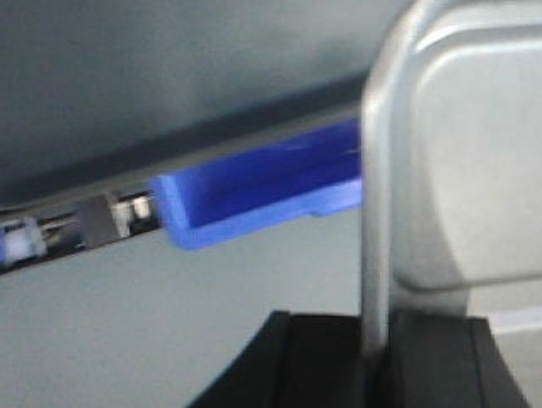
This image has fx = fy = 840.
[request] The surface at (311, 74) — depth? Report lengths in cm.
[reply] ~29.6 cm
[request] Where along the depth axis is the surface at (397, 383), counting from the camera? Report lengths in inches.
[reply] ~3.6 in
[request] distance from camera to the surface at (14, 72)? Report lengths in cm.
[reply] ~29.3 cm
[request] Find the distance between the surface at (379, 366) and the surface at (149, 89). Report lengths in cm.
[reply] ~20.9 cm
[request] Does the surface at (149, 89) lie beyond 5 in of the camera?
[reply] Yep
